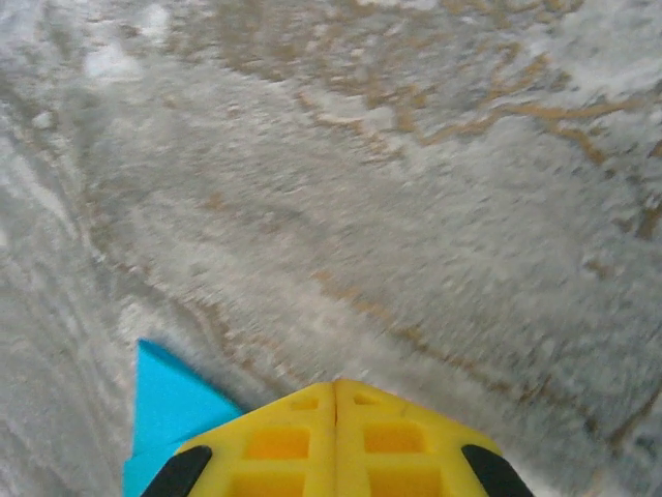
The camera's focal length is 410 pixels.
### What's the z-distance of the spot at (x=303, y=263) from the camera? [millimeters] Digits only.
112

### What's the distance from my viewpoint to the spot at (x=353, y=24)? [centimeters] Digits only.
9.5

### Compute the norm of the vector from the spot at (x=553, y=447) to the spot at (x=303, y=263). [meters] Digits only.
0.072

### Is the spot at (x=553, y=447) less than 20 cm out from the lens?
yes

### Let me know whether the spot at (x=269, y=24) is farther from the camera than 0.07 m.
yes

